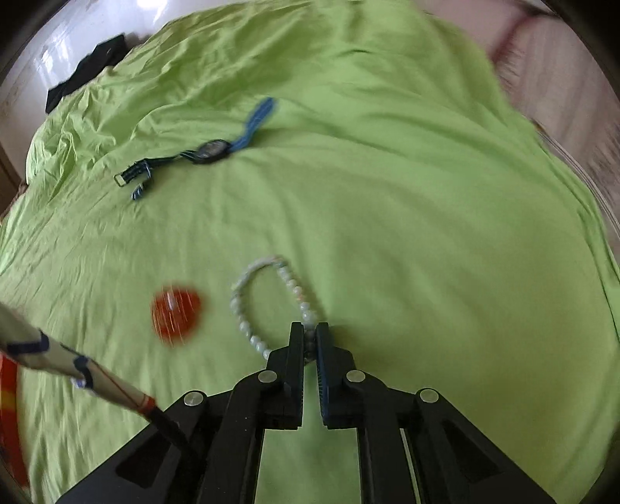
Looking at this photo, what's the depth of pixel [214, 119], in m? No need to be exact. I'd say 0.25 metres.
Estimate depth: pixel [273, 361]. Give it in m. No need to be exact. It's about 0.09 metres away.
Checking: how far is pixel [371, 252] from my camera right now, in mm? It's 141 millimetres away.
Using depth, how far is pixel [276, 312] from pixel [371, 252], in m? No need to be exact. Best guess: 0.07 metres.
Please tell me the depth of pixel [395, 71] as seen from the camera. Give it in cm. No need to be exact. 17 centimetres or so.
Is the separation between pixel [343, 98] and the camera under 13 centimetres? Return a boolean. false
